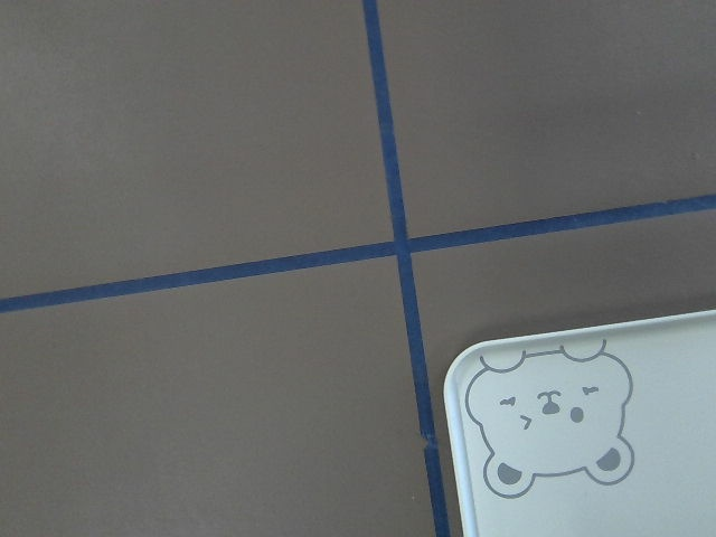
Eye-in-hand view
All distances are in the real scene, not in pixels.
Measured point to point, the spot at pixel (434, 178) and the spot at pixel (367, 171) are 4.7 cm apart.
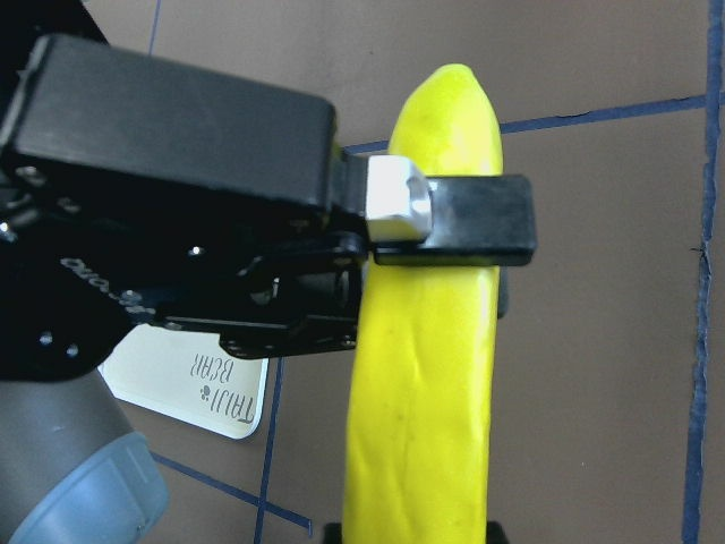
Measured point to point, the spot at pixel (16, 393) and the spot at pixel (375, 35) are 50.4 cm apart.
